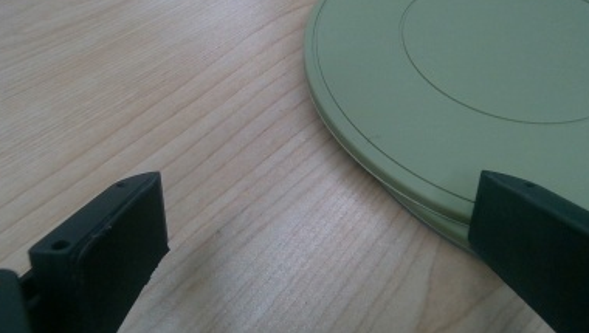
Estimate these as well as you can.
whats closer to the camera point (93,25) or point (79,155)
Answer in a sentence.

Depth-wise, of point (93,25) and point (79,155), the nearer is point (79,155).

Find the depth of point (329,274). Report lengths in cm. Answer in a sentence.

In this image, the depth of point (329,274) is roughly 11 centimetres.

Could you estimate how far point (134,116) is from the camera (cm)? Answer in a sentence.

Relative to the camera, point (134,116) sits at a depth of 14 centimetres.

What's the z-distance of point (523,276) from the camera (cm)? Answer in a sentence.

Seen from the camera, point (523,276) lies at a depth of 8 centimetres.

